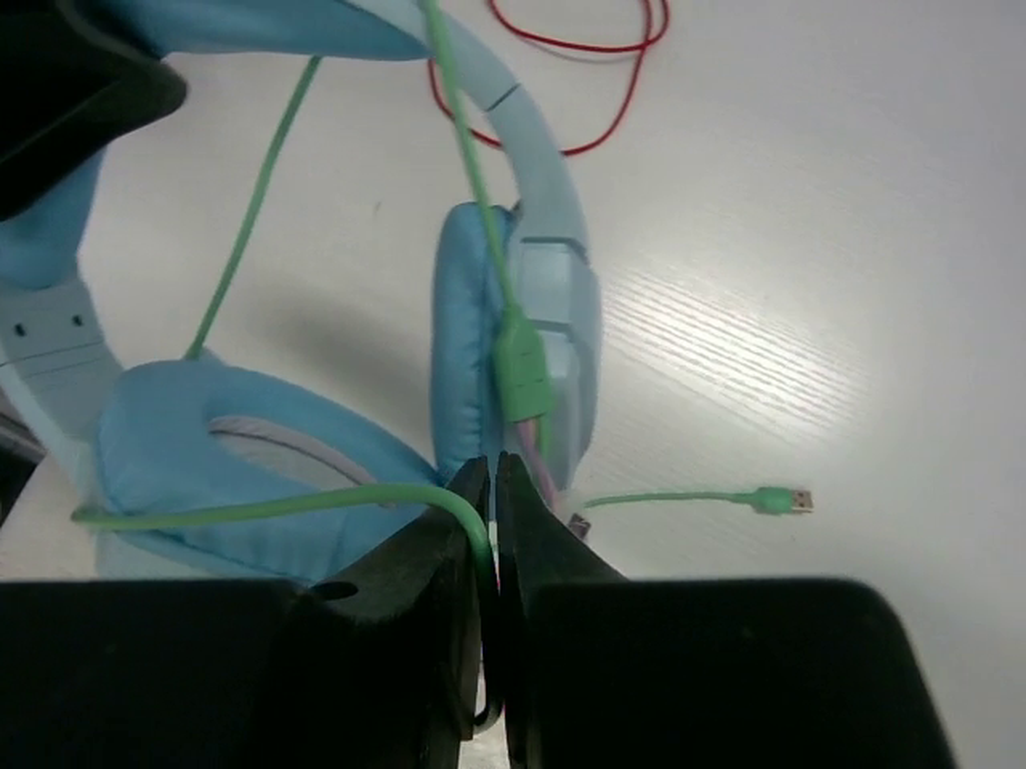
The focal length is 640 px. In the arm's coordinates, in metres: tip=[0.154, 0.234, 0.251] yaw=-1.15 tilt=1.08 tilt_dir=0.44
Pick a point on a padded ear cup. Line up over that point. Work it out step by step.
Padded ear cup: pixel (162, 463)
Spot straight below the gripper: (523, 500)
Error right in the picture ≈ -0.088 m
Error up in the picture ≈ 0.003 m
Picture right, in the arm's axes = (cos(yaw), sin(yaw)) = (cos(-1.15), sin(-1.15)) = (0.408, -0.913)
Picture up, in the arm's axes = (-sin(yaw), cos(yaw)) = (0.913, 0.408)
Move = error right * picture right + error up * picture up = -0.088 * (0.408, -0.913) + 0.003 * (0.913, 0.408) = (-0.033, 0.082) m
Goal = tip + move = (0.154, 0.234) + (-0.033, 0.082) = (0.121, 0.316) m
Length of the move = sqrt((-0.033)^2 + 0.082^2) = 0.088 m
Already lined up (within 0.02 m)? 0.088 >= 0.02, so no
